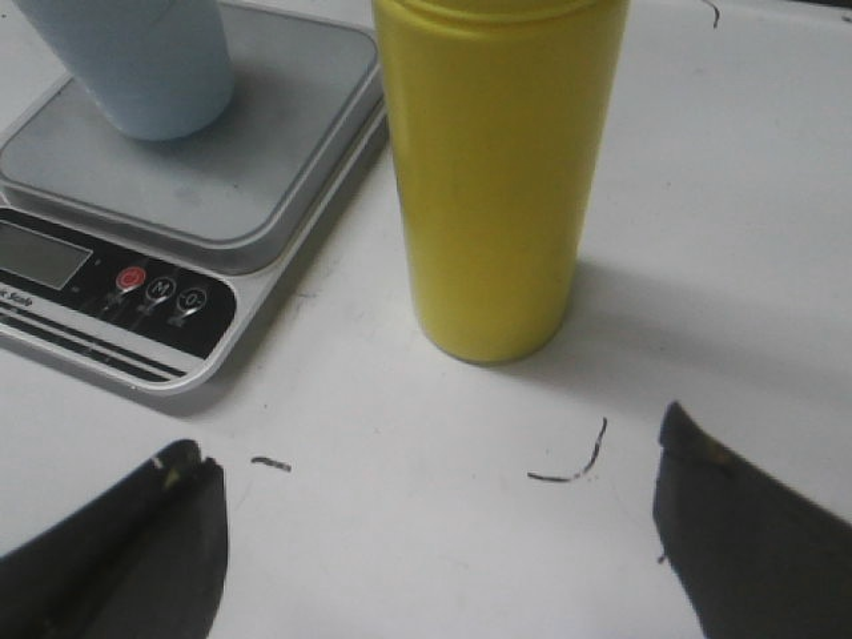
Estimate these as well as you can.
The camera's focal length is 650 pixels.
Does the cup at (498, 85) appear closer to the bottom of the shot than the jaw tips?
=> no
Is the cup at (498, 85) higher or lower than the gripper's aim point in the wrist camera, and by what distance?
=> up 6 cm
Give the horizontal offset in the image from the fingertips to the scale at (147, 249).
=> left 12 cm
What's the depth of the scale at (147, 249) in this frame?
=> 28 cm
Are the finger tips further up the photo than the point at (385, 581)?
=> yes
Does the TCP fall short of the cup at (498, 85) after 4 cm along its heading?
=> yes
